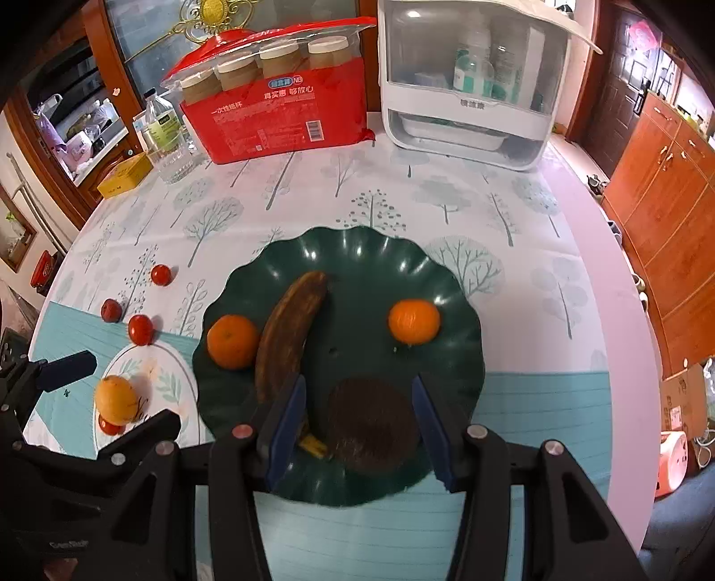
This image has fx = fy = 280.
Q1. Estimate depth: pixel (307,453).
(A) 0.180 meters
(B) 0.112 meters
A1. A

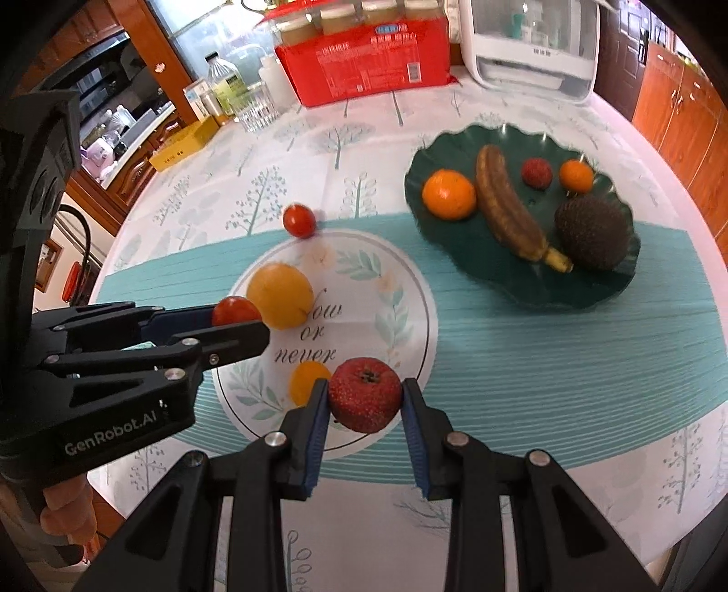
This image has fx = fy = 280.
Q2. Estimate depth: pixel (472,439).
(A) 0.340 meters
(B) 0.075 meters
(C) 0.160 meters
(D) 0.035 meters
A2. B

